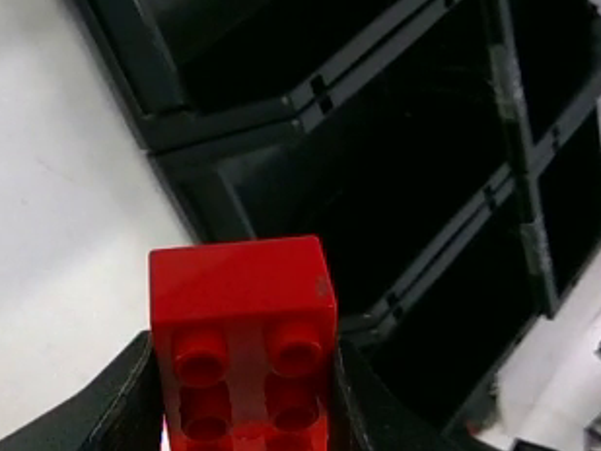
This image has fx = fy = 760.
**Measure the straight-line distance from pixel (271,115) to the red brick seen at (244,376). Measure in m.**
About 0.178 metres

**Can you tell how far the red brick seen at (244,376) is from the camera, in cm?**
About 13.2 centimetres

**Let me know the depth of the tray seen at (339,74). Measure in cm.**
About 30.9 centimetres

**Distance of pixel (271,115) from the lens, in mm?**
About 296 millimetres

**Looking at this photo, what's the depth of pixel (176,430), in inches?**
About 5.5 inches

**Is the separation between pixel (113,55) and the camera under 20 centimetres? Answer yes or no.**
No

